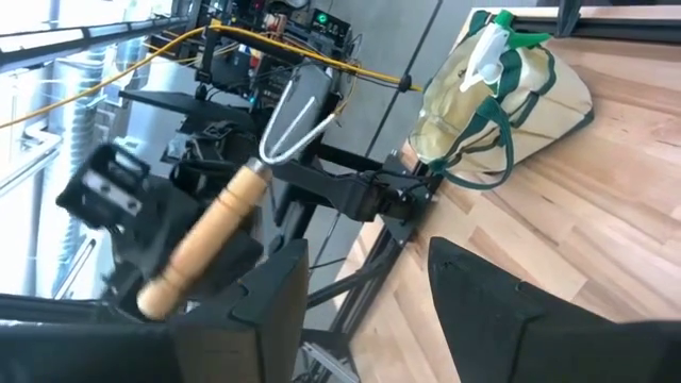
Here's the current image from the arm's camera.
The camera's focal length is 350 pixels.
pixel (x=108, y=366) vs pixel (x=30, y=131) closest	pixel (x=108, y=366)
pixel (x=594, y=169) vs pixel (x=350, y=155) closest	pixel (x=594, y=169)
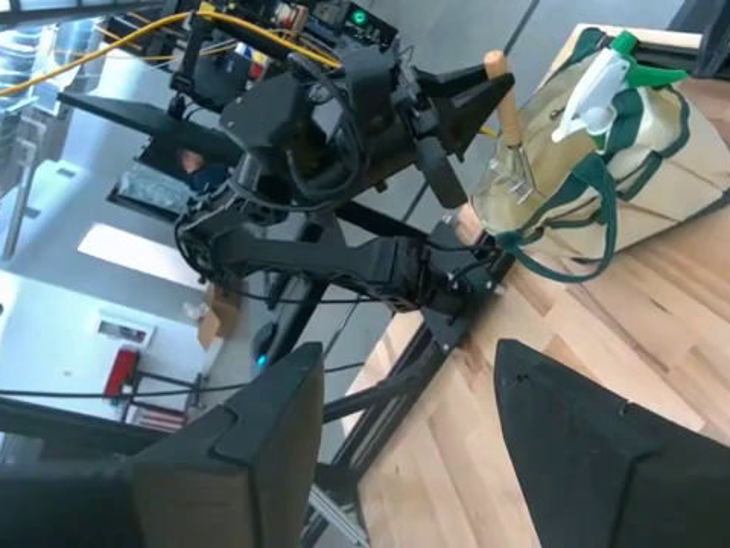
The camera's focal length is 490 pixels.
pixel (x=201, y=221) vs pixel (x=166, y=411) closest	pixel (x=201, y=221)
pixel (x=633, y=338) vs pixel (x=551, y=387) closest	pixel (x=551, y=387)
